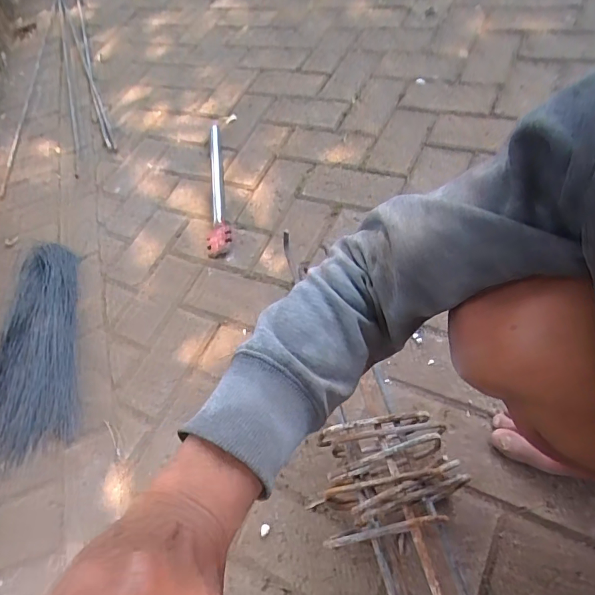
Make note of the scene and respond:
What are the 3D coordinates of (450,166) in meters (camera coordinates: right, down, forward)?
(0.309, -0.264, 0.875)

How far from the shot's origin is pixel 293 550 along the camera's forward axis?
22.77 inches

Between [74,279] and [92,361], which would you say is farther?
[74,279]

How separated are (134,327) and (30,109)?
792 millimetres

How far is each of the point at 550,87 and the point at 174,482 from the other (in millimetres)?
1069

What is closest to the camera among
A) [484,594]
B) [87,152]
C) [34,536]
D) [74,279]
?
[484,594]

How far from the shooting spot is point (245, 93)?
1.132 meters

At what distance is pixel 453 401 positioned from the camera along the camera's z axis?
63.4 cm

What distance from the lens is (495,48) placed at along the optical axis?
3.383 feet

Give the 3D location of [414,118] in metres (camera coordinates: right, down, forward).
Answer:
(0.261, -0.398, 0.964)

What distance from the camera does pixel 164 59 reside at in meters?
1.225

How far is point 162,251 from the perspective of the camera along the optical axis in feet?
2.937

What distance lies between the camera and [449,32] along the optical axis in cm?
112.6

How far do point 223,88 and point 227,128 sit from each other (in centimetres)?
16.7

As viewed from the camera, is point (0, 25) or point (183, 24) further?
point (0, 25)

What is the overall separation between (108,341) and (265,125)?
621mm

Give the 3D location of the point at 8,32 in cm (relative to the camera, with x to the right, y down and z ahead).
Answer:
(-85.2, -77.9, 127.9)

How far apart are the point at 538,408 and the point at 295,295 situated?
18.0 cm

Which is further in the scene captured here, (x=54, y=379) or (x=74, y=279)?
(x=74, y=279)

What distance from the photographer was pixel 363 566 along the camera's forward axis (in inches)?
21.75

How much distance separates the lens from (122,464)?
68.9 centimetres

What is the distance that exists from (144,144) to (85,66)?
1.136 ft

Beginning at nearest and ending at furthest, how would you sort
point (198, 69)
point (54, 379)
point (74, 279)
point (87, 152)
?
point (54, 379), point (74, 279), point (87, 152), point (198, 69)
